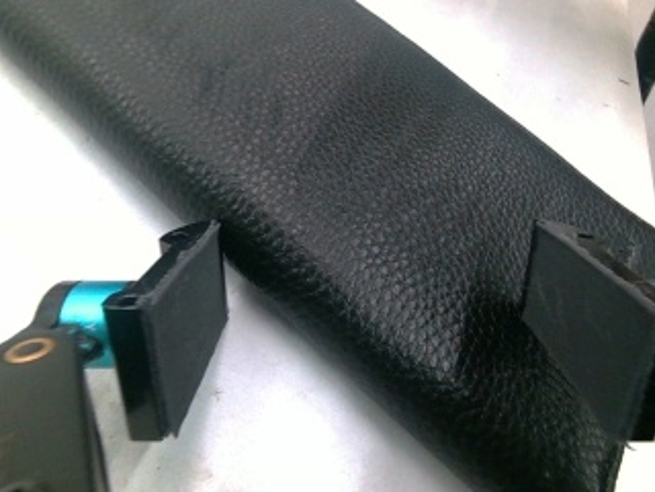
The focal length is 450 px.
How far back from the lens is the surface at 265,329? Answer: About 103 millimetres.
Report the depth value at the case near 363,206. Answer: Approximately 104 millimetres.
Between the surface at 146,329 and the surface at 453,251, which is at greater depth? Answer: It's the surface at 453,251.
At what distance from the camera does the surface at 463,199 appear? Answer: It's 113 millimetres away.
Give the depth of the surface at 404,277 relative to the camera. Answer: The surface at 404,277 sits about 98 millimetres away.
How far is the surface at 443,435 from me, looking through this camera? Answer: Looks like 90 millimetres.
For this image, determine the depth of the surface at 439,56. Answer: Roughly 169 millimetres from the viewpoint.
